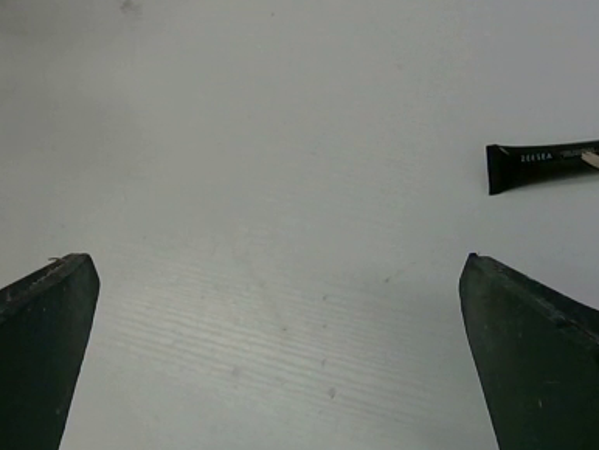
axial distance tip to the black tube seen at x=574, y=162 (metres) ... 0.148
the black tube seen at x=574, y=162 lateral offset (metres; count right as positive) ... +0.165
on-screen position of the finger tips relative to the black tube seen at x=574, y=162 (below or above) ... below
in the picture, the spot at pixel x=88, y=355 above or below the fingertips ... below
